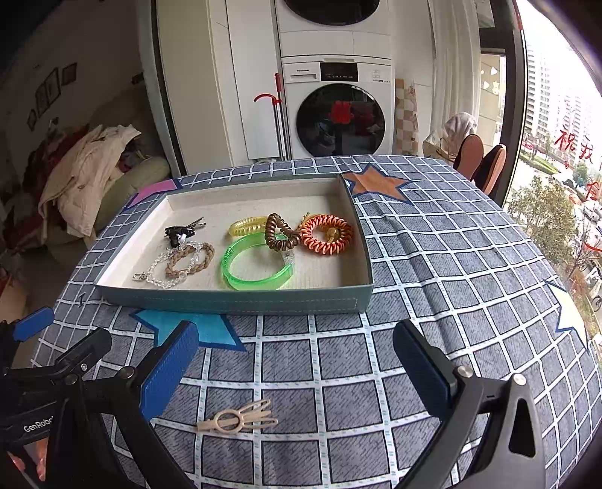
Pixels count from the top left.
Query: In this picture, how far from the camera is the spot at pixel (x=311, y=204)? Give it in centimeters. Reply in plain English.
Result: The camera is separated from the spot at pixel (x=311, y=204) by 32.0 centimeters.
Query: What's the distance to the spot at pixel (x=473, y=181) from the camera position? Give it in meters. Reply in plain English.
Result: The distance from the camera to the spot at pixel (x=473, y=181) is 0.723 meters.
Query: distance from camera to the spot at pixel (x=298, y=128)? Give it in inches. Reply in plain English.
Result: The distance from the camera to the spot at pixel (x=298, y=128) is 44.7 inches.
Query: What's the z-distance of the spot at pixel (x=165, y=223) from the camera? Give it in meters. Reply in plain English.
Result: The spot at pixel (x=165, y=223) appears at a camera distance of 0.331 meters.
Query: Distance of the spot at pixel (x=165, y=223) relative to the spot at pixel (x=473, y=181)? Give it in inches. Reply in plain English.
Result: A string stretched from the spot at pixel (x=473, y=181) to the spot at pixel (x=165, y=223) would measure 42.4 inches.
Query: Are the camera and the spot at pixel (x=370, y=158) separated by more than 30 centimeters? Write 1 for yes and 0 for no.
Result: 1
